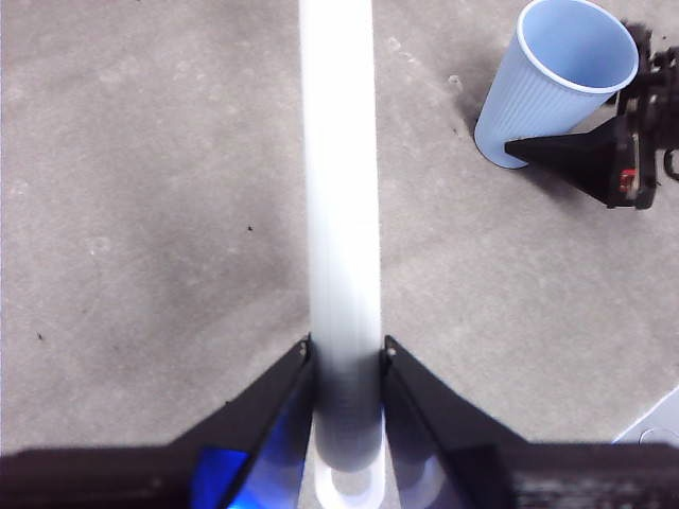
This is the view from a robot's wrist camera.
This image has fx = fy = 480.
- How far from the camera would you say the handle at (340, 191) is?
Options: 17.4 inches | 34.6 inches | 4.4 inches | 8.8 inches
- 4.4 inches
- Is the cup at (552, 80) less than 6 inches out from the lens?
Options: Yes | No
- No
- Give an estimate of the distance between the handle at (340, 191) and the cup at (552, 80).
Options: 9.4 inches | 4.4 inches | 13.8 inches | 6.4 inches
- 9.4 inches
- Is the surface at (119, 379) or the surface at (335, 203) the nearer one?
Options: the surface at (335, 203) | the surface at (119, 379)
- the surface at (335, 203)
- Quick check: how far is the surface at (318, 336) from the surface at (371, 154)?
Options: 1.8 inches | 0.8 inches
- 1.8 inches
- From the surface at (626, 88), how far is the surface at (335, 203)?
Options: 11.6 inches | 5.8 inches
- 11.6 inches
